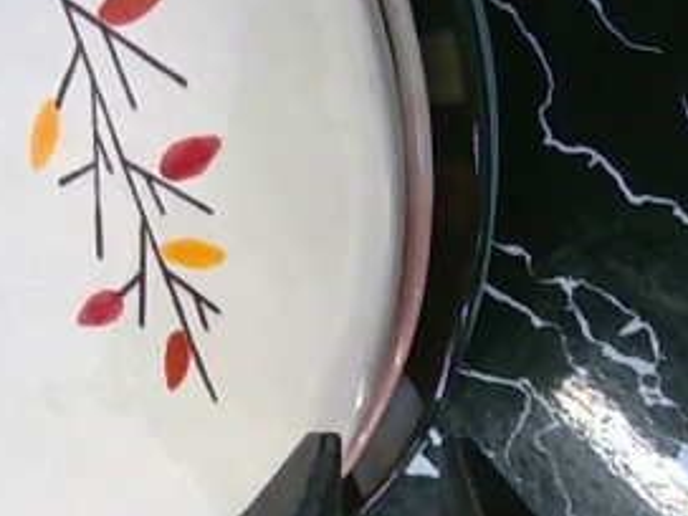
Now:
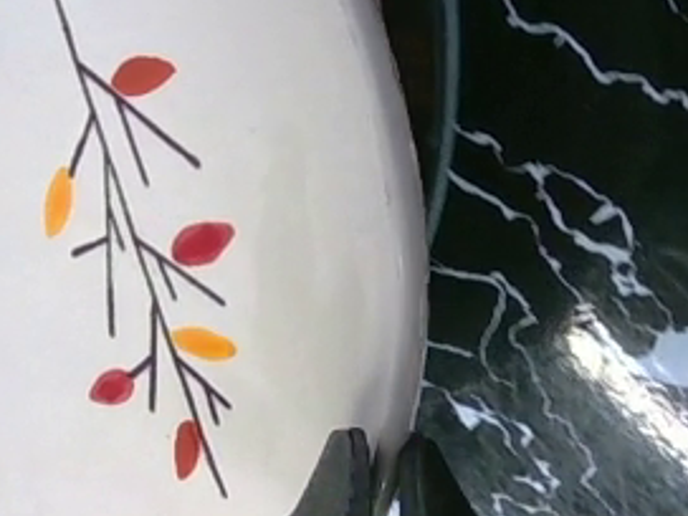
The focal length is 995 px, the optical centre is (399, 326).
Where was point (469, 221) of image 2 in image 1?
[498, 328]
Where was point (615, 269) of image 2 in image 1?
[641, 380]
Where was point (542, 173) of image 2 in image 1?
[572, 285]
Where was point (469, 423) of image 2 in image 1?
out of view
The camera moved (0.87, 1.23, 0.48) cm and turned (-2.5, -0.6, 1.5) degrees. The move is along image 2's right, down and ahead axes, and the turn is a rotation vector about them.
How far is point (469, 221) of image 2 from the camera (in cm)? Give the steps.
Same point in image 1: (498, 328)
Lens distortion: small
With the camera's turn undone = (498, 328) rotated by (2.5, 0.6, -1.5) degrees = (508, 282)
Shift in y = 282 - 221 = 61 px
Pixels from centre = 282 - 326 = -44 px
Depth = (focal length * move down - pixels from centre * move ahead) / shift = (995 * 1.23 - (-44) * 0.48) / 61 = (1223.85 - (-21.12)) / 61 = 1244.97 / 61 = 20.4 cm
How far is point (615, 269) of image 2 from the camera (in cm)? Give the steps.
Same point in image 1: (641, 380)
Lens distortion: small
With the camera's turn undone = (641, 380) rotated by (2.5, 0.6, -1.5) degrees = (653, 330)
Shift in y = 330 - 269 = 61 px
Pixels from centre = 330 - 326 = 4 px
Depth = (focal length * move down - pixels from centre * move ahead) / shift = (995 * 1.23 - 4 * 0.48) / 61 = (1223.85 - 1.92) / 61 = 1221.93 / 61 = 20.0 cm
